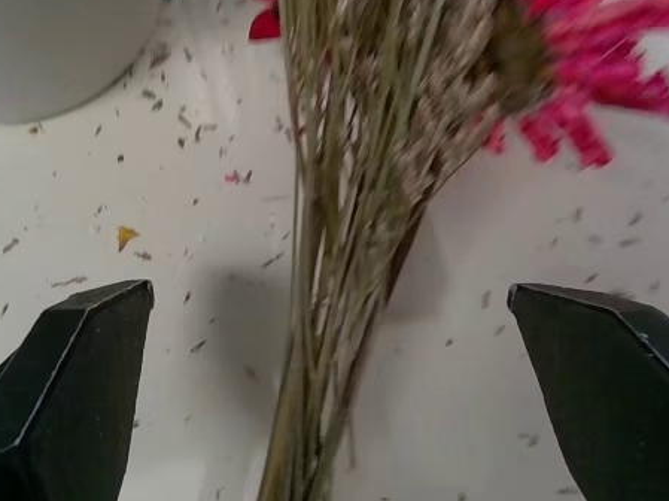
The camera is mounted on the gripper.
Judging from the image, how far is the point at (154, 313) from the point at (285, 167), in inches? 1.8 in
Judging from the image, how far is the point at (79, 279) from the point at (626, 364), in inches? 4.3 in
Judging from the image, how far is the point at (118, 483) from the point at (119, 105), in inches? 3.6 in
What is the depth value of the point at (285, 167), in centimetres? 14.0 cm
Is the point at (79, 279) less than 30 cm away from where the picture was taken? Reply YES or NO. YES
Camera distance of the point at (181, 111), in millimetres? 140 mm
